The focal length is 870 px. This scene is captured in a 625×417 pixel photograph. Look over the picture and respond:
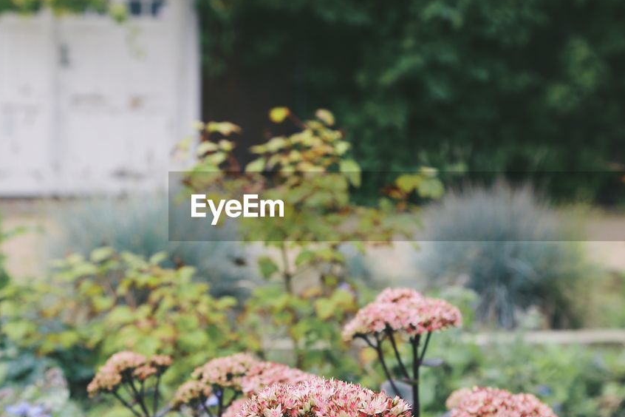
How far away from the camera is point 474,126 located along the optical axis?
8267mm

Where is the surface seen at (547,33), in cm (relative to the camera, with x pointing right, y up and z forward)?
(234, 174, 869)

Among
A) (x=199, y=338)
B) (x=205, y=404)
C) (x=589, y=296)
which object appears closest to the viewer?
(x=205, y=404)

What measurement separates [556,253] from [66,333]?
2.17 meters

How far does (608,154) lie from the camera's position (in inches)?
343

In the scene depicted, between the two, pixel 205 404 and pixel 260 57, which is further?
pixel 260 57

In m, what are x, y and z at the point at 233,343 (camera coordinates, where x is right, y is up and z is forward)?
(-0.19, -0.32, 2.07)

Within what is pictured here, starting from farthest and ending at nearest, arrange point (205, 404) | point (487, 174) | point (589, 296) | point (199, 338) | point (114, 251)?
point (487, 174)
point (589, 296)
point (114, 251)
point (199, 338)
point (205, 404)

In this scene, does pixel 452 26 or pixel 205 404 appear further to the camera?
pixel 452 26

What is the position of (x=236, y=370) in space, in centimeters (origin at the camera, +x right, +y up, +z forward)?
(-10, -21, 115)

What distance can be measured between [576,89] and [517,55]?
751mm

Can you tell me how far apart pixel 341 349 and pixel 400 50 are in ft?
20.3

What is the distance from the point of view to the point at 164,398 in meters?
2.11

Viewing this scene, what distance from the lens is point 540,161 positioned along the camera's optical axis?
26.9 feet

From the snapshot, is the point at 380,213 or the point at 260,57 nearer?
the point at 380,213

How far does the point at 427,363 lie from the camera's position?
3.98 feet

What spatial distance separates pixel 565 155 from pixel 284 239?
6.99 metres

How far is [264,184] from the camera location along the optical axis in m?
2.17

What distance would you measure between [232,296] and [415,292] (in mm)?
2063

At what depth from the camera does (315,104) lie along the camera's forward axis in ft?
27.1

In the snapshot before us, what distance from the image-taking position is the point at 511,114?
28.1 feet

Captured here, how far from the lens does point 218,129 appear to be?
200cm

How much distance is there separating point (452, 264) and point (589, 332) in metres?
0.64
